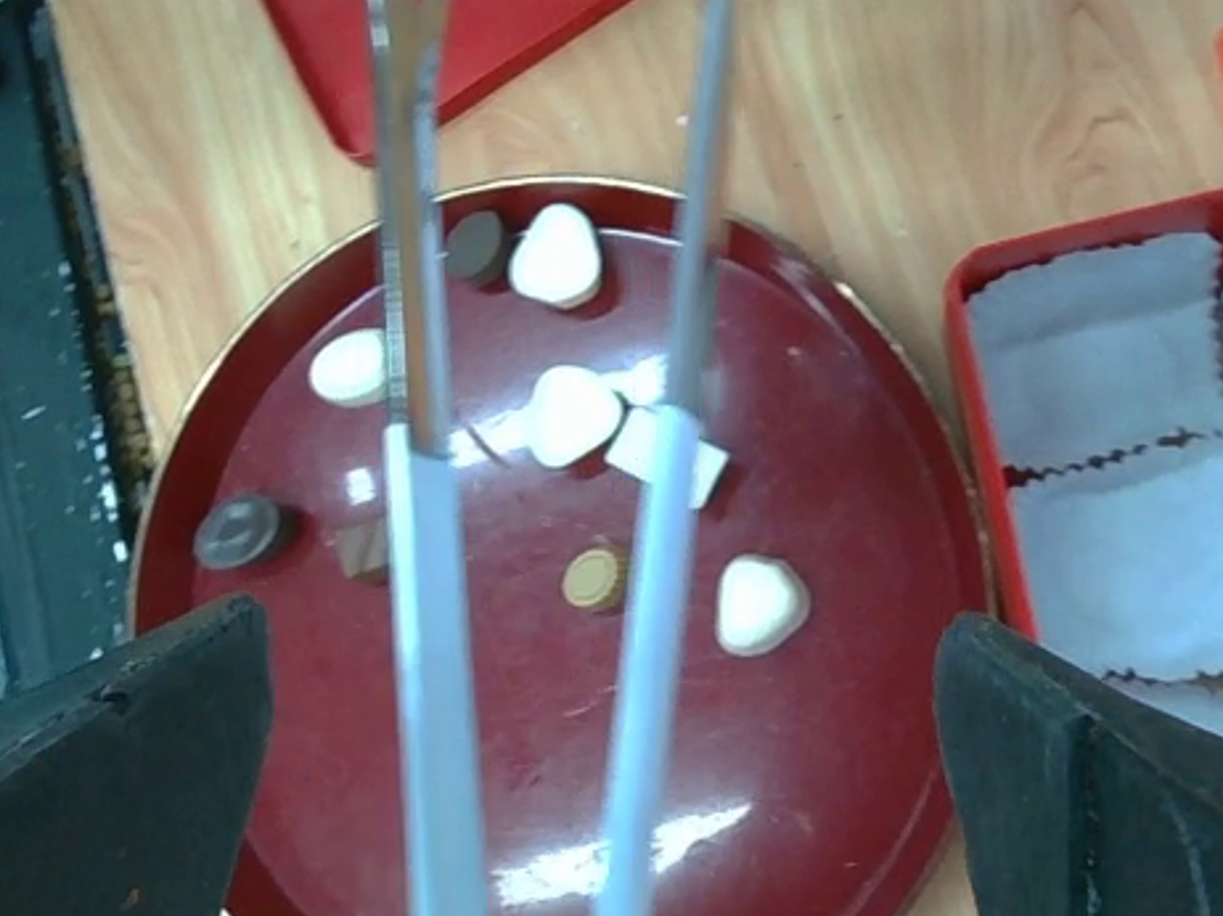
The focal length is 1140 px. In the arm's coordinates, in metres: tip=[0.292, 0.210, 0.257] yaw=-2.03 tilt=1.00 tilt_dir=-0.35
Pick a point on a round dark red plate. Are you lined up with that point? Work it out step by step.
Round dark red plate: at (808, 806)
Going straight down, the gripper lands at: (758, 627)
Offset right in the picture ~ 0.014 m
Offset up in the picture ~ -0.059 m
Picture right, in the arm's axes = (cos(yaw), sin(yaw)) = (cos(-2.03), sin(-2.03)) = (-0.443, -0.896)
Picture up, in the arm's axes = (-sin(yaw), cos(yaw)) = (0.896, -0.443)
Move = offset right * picture right + offset up * picture up = 0.014 * (-0.443, -0.896) + (-0.059) * (0.896, -0.443) = (-0.059, 0.014) m
New position = tip + move = (0.292, 0.210) + (-0.059, 0.014) = (0.233, 0.224) m
Length of the move = sqrt((-0.059)**2 + 0.014**2) = 0.061 m
Lined up (within 0.02 m)? 0.061 >= 0.02, so no
